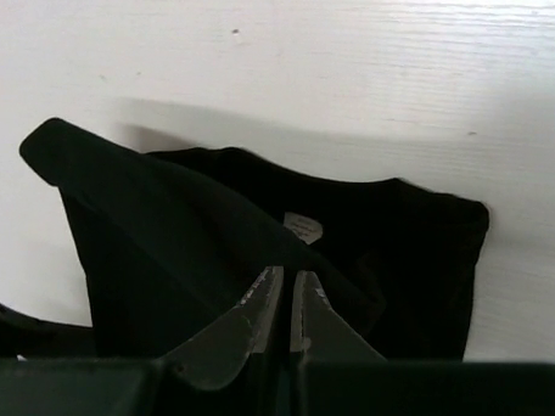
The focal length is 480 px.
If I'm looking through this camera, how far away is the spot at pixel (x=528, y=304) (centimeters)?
The depth is 24.8 cm.
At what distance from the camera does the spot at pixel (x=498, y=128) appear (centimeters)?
Looks like 23.3 cm.
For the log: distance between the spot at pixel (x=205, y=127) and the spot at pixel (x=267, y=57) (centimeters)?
I'd say 6.8 cm.
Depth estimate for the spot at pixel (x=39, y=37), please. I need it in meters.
Around 0.390 m.
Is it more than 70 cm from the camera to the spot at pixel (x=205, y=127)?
No
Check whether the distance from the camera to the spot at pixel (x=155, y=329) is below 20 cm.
No
